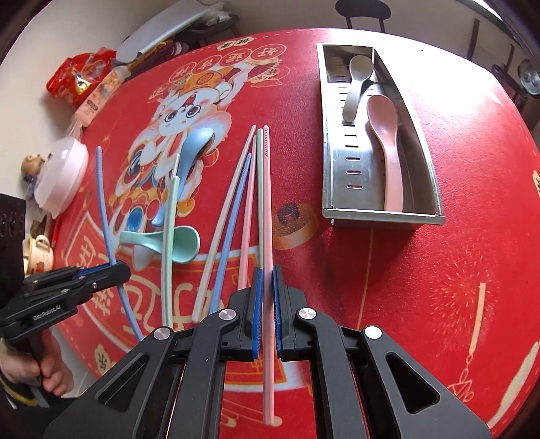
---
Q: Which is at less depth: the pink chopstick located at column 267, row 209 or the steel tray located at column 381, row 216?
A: The steel tray
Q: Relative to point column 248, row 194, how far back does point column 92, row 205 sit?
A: 0.095 metres
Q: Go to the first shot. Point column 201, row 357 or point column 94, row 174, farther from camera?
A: Point column 94, row 174
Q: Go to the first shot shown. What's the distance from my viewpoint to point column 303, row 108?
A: 0.229 metres
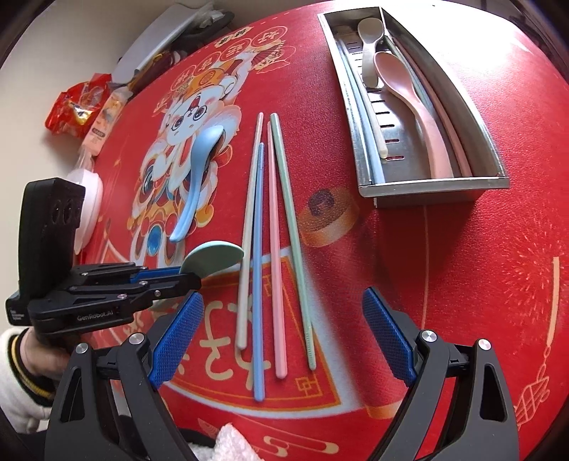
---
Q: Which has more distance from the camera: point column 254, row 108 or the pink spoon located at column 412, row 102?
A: Point column 254, row 108
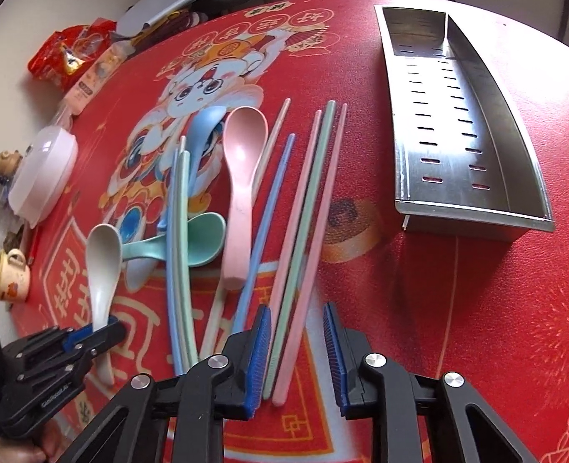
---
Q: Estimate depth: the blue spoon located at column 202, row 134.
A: 0.219 metres
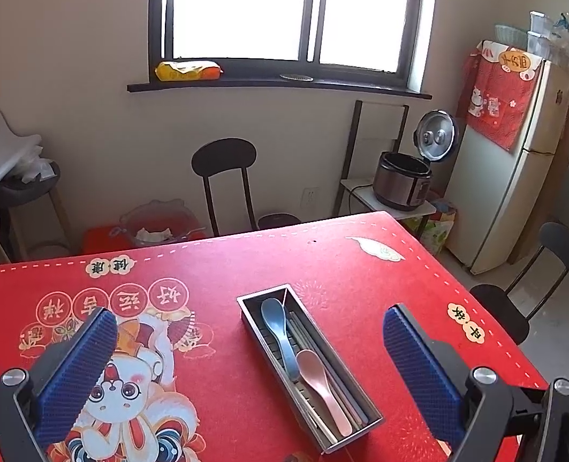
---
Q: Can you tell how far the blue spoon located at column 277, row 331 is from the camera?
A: 0.505 metres
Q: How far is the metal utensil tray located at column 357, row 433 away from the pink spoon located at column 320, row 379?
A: 0.110 metres
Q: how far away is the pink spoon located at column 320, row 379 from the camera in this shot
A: 0.450 metres
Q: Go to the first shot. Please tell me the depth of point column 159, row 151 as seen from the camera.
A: 0.276 metres
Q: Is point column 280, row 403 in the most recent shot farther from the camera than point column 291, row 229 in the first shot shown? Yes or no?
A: Yes
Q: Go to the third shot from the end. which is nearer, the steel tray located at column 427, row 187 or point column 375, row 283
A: The steel tray located at column 427, row 187
